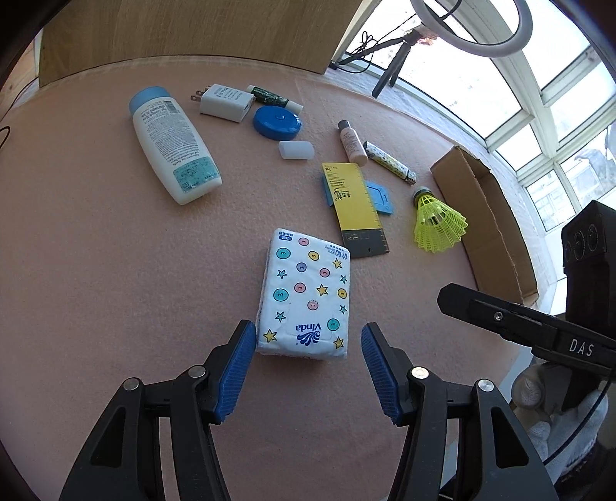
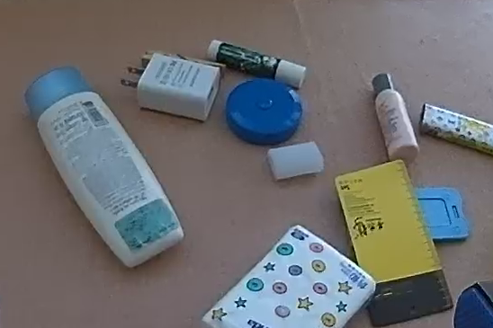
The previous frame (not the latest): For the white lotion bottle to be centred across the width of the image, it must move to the right.
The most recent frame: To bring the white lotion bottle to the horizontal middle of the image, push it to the right.
